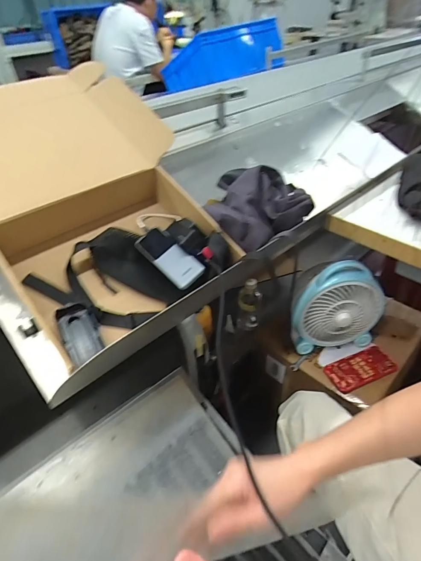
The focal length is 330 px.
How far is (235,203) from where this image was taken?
627 mm

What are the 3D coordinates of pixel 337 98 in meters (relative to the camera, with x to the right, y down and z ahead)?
(0.482, -0.690, 1.237)

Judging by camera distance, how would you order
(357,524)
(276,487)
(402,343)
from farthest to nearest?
(402,343) > (357,524) > (276,487)

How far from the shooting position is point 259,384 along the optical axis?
3.250ft

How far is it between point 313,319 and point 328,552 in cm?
42.6

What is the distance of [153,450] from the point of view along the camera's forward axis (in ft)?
1.873

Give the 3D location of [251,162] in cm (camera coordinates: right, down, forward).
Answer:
(11.6, -33.4, 91.8)

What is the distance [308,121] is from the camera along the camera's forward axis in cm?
112.8

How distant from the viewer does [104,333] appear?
20.36 inches

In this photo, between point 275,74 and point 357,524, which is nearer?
point 357,524

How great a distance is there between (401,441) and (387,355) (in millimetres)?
547

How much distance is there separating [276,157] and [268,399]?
2.466 ft

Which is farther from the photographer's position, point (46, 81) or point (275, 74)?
point (275, 74)

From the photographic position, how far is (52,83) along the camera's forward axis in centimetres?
74.4

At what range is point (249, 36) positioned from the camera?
1.804m

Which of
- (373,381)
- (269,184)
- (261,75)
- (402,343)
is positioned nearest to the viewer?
(269,184)

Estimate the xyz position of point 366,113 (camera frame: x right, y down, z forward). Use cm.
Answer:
(60.0, -64.2, 125.2)

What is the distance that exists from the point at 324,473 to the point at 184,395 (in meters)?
0.328

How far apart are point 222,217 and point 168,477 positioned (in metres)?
0.456

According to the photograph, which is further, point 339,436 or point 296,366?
point 296,366

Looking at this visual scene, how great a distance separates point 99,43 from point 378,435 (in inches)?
111.86

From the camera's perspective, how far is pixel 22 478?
1.725 ft

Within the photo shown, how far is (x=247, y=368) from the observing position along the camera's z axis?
98.7 cm
